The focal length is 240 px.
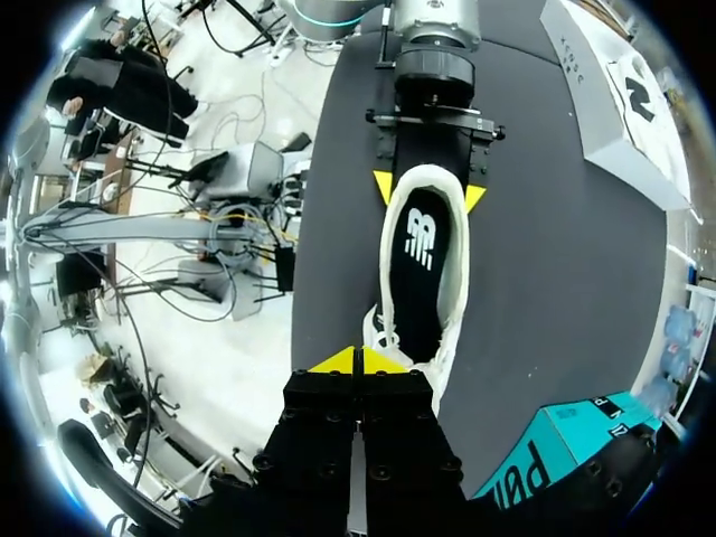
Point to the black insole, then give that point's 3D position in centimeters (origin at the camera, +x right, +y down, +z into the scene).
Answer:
(424, 252), at (6.6, -1.2, 23.5)

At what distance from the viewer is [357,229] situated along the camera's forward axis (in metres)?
0.29

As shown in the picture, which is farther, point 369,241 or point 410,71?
point 369,241

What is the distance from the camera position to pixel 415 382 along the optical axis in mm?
82

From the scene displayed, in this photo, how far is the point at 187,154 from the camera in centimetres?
133.5

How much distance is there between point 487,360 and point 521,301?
89 mm

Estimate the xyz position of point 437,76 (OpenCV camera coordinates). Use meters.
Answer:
(0.056, -0.135, 0.125)

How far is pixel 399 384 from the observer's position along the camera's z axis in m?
0.08

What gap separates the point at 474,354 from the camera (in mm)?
263

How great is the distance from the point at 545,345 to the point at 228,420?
2.20 meters

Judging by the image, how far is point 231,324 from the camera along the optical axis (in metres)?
1.33

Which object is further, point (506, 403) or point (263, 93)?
point (263, 93)

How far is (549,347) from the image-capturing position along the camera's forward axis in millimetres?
234

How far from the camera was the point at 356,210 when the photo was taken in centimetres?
28.7

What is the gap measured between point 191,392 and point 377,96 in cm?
250.1

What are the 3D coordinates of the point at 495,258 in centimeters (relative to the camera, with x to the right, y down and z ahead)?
(16.1, -0.6, 25.0)

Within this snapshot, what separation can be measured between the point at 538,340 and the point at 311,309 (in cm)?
31.7

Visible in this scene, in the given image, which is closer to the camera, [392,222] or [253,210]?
[392,222]
